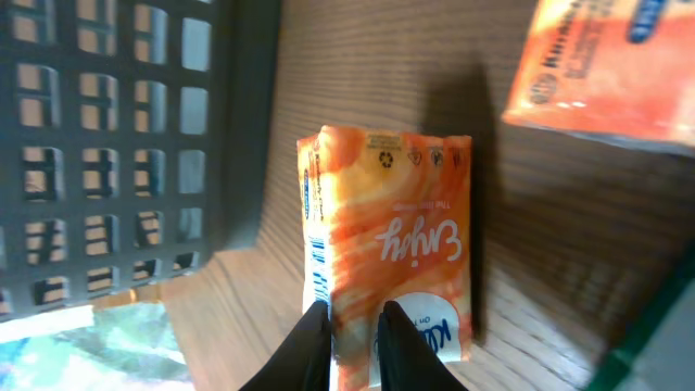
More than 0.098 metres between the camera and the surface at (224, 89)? Yes
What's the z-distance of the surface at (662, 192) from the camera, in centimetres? 7.8
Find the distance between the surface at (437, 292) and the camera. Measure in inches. 4.1
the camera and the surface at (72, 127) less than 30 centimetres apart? Yes
